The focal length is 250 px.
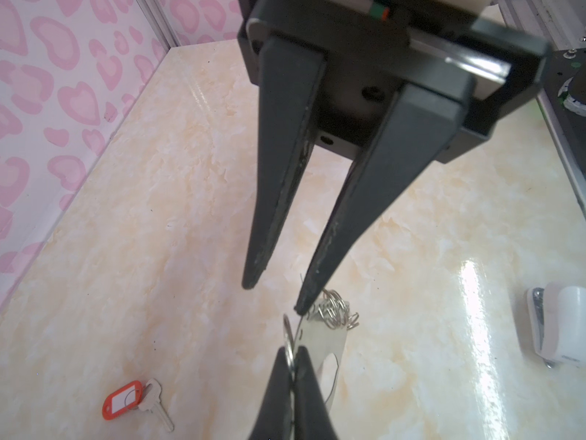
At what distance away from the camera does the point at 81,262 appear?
0.354 metres

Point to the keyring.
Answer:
[324, 343]

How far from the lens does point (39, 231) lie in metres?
0.405

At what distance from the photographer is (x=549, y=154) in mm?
297

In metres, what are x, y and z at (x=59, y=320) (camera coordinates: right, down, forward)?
(-0.304, 0.122, 0.316)

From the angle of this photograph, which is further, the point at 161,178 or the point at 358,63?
the point at 161,178

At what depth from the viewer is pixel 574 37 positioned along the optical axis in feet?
1.215

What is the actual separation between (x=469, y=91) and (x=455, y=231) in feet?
0.804

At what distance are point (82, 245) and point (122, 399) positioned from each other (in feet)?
0.745

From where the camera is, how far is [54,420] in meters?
0.261

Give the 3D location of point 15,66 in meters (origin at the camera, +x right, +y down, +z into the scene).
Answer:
(-0.423, -0.218, 0.369)

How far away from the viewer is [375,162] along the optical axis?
0.075 meters

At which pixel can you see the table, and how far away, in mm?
(138, 228), 364 mm

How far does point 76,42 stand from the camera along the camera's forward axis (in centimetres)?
44.6

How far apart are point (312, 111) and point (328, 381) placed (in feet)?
0.759

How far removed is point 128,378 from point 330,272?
0.300m

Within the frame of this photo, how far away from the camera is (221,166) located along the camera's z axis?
39.0 centimetres

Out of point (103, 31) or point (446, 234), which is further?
point (103, 31)

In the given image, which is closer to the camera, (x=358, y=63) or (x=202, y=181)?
(x=358, y=63)

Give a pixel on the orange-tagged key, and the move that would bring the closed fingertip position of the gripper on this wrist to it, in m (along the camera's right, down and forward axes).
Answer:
(131,400), offset (-0.164, 0.122, 0.157)
